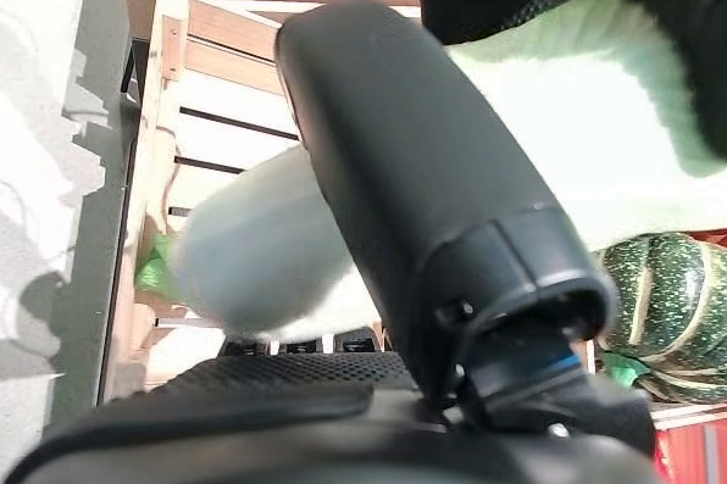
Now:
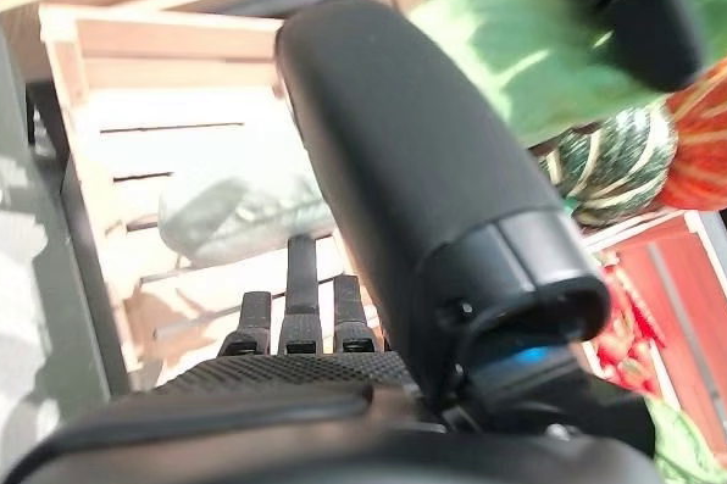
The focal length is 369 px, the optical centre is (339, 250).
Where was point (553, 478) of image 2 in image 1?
on the gripper
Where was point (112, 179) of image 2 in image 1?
[174, 156]
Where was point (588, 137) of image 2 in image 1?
[689, 310]
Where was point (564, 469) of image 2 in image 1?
on the gripper
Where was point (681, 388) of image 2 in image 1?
out of view
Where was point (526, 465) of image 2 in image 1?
on the gripper
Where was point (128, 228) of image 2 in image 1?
[168, 213]
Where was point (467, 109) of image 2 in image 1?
on the gripper
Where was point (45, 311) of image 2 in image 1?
[77, 249]
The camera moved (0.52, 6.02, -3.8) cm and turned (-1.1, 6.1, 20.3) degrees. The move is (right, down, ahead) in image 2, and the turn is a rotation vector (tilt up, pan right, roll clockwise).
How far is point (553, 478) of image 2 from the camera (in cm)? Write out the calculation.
Same point in image 1: it moves with the camera, so can't triangulate
Depth ~ 4.7 cm
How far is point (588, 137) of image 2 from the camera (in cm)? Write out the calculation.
Same point in image 1: (689, 310)
Lens distortion: small
With the camera's turn undone = (689, 310) rotated by (1.1, -6.1, -20.3) degrees = (620, 190)
Parallax in y = 190 - 137 = 53 px
Pixels from centre = 190 - 250 = -60 px
Depth = (focal length * move down - pixels from centre * move ahead) / parallax = (369 * 6.02 - (-60) * (-3.8)) / 53 = (2221.38 - 228) / 53 = 1993.38 / 53 = 37.6 cm
